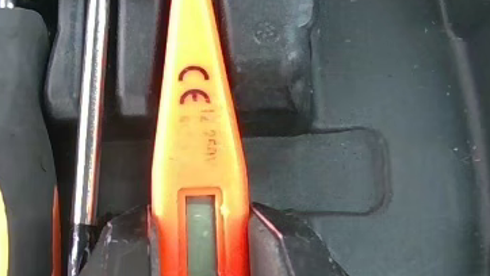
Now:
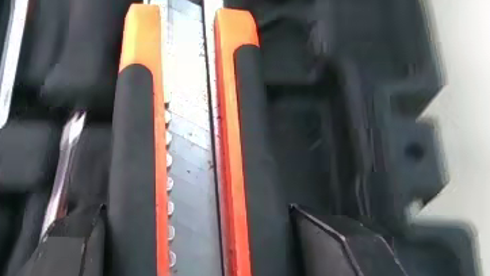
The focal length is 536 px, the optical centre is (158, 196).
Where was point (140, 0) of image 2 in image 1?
out of view
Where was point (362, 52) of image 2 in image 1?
out of view
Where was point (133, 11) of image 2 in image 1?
out of view
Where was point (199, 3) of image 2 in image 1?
out of view
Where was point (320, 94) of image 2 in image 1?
out of view
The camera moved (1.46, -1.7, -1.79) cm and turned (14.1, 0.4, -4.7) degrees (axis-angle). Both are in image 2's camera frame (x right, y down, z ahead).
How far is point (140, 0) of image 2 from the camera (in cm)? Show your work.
Same point in image 1: out of view, so can't triangulate
Depth ≈ 16.8 cm
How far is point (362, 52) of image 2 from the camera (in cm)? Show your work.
Same point in image 1: out of view, so can't triangulate
Depth ≈ 14.2 cm
